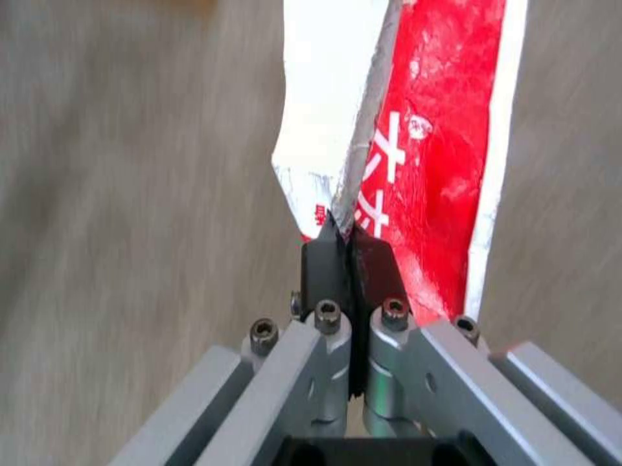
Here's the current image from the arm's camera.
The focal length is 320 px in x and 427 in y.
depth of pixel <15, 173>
Approx. 49.4 centimeters.
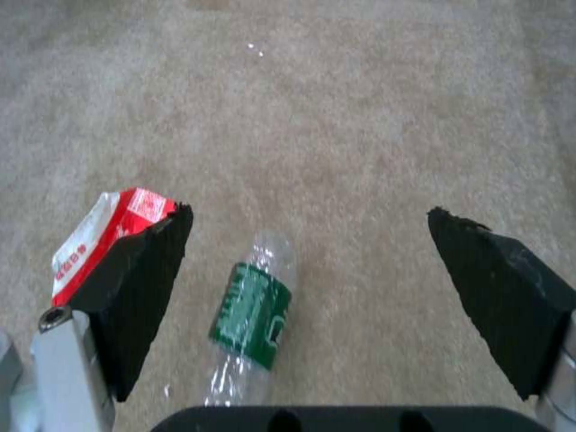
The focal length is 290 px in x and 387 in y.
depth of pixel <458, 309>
Approx. 28.4 centimeters.
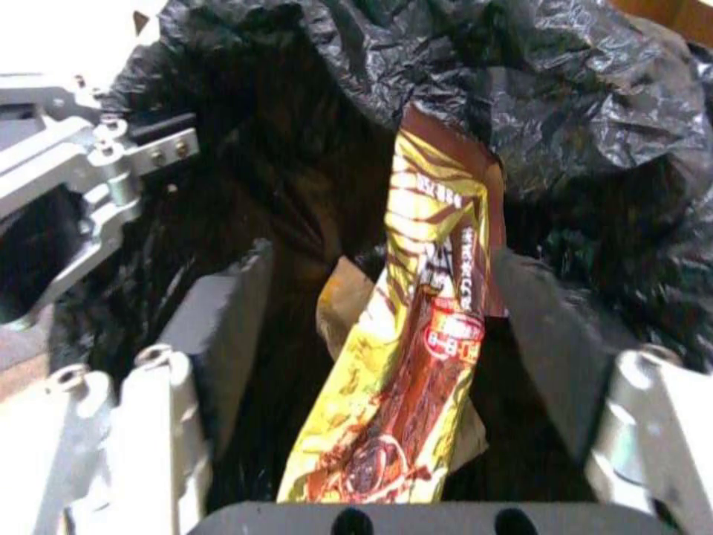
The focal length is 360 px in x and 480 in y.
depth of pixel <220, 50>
Approx. 16.5 centimeters.
